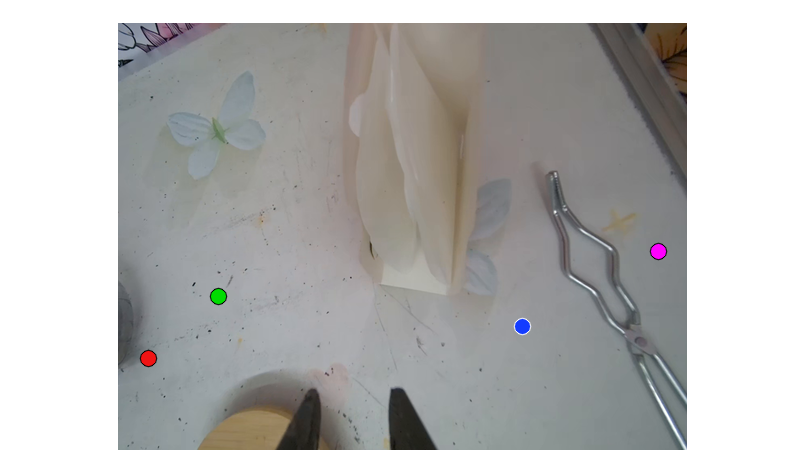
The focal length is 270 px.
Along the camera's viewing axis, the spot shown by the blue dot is 214 mm out.
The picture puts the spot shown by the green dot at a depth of 221 mm.
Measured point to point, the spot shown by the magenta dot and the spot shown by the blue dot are 102 mm apart.
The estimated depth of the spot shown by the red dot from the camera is 211 mm.
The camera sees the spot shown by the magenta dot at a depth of 222 mm.
